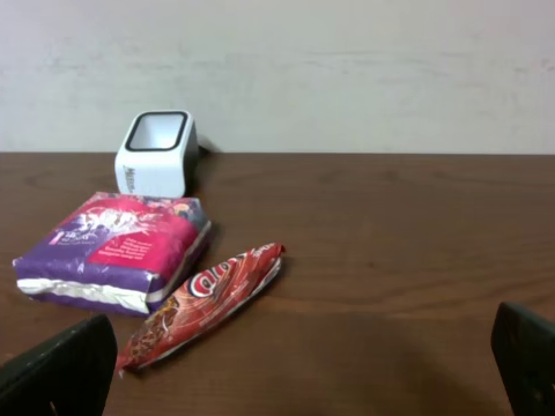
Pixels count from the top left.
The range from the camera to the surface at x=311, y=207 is 46.6 cm.
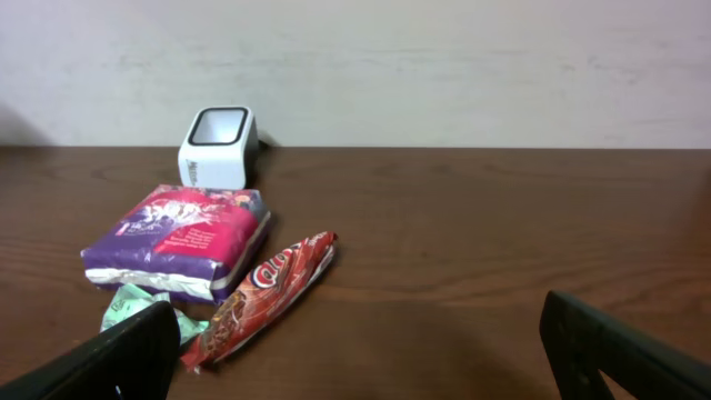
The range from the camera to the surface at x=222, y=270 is 29.6 cm.
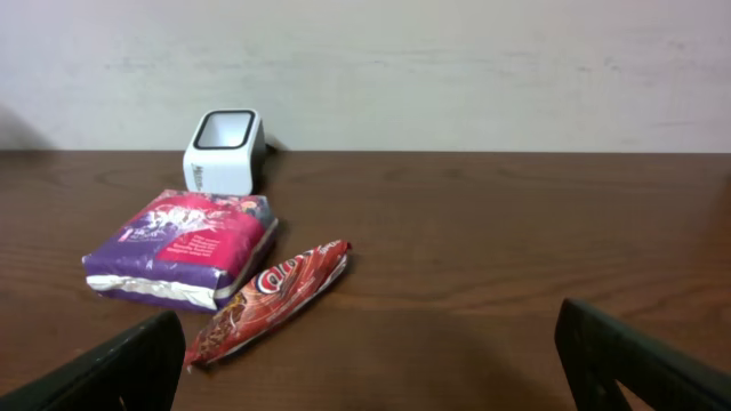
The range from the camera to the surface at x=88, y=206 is 48.5 cm.
